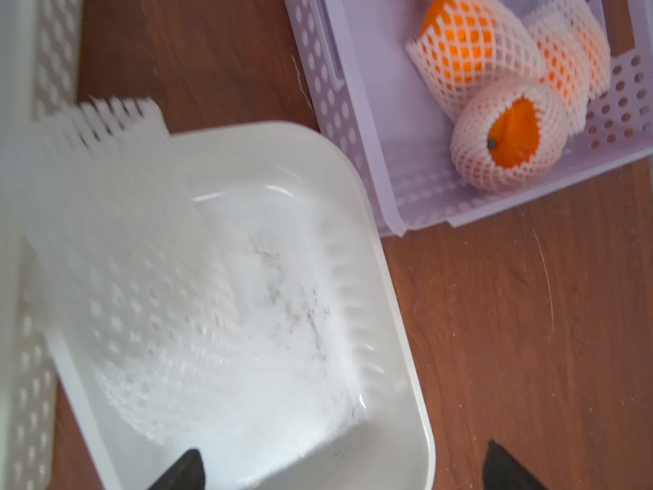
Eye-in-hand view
Looking down the gripper's axis, how far ahead of the tips is the white tub located at [412, 374] in centimetres? Digits only.
9.5
teleop check: sideways distance from claw to the white tub located at [412, 374] in centimetres?
right by 4.2
